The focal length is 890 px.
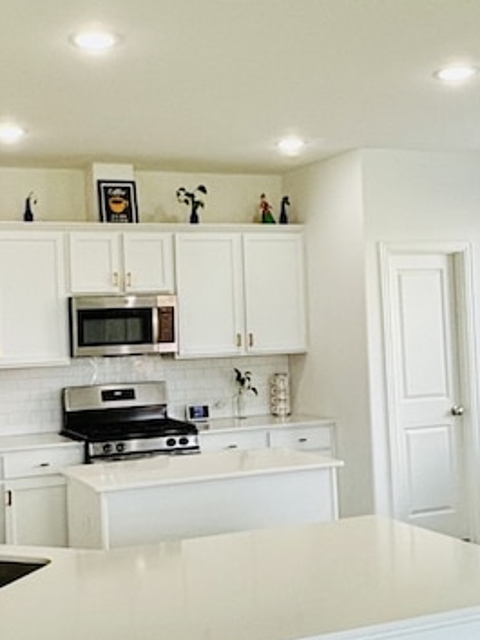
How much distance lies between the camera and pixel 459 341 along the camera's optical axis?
5994 millimetres

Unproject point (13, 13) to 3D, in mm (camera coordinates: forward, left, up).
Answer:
(2915, 756, 1021)

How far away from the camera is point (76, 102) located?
412 centimetres

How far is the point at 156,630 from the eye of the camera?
2001 mm

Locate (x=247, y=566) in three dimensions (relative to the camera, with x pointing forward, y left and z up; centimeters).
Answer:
(251, -2, -69)

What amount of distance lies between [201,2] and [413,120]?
87.8 inches

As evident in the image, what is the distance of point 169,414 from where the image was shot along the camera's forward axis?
6.01 m

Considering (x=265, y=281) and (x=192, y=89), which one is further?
(x=265, y=281)

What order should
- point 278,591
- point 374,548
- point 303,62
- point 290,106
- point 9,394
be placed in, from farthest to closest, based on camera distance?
1. point 9,394
2. point 290,106
3. point 303,62
4. point 374,548
5. point 278,591

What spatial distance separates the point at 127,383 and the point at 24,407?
2.29 feet

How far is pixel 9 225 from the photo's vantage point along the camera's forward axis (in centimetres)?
531

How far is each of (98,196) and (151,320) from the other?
855mm

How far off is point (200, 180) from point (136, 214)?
27.0 inches

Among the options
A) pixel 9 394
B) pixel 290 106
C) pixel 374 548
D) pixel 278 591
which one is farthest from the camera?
pixel 9 394

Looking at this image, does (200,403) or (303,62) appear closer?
(303,62)

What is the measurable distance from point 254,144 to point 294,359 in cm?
176

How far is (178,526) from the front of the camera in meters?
3.90

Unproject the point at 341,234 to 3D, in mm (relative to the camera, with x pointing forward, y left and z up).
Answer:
(5819, -650, 554)

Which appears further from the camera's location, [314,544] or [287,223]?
[287,223]

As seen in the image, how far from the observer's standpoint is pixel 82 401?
18.6 feet

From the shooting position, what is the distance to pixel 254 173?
640 cm

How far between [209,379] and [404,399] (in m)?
1.33

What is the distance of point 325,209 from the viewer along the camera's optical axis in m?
6.00
